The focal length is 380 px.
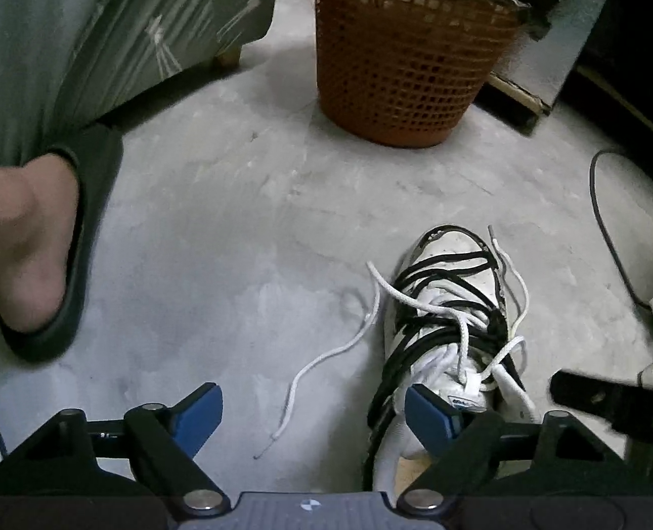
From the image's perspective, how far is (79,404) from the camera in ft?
0.762

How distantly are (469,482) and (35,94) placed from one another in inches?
14.68

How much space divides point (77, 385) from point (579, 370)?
457 mm

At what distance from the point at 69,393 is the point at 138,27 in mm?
346

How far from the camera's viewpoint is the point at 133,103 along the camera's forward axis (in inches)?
16.82

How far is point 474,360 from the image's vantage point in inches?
7.88

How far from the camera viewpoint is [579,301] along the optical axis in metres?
0.352

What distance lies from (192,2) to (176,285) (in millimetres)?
310

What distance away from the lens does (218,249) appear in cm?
32.4

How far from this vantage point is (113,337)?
26.7 cm

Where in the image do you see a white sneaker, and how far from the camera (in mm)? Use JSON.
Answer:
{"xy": [451, 312], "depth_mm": 220}

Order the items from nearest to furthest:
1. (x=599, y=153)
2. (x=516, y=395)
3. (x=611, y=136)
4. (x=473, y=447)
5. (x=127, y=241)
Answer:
(x=473, y=447) < (x=516, y=395) < (x=127, y=241) < (x=599, y=153) < (x=611, y=136)

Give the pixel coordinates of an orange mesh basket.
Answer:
(411,60)

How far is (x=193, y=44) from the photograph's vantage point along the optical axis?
374 millimetres

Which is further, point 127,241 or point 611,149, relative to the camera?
point 611,149

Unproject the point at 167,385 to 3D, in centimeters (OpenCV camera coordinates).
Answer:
(-11.9, 8.9, 25.4)

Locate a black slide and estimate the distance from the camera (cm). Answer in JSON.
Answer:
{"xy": [79, 295], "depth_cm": 26.8}

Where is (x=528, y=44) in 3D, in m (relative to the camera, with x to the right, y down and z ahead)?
(0.285, -0.318, 0.412)

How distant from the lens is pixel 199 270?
311 millimetres

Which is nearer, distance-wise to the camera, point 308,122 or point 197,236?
point 197,236
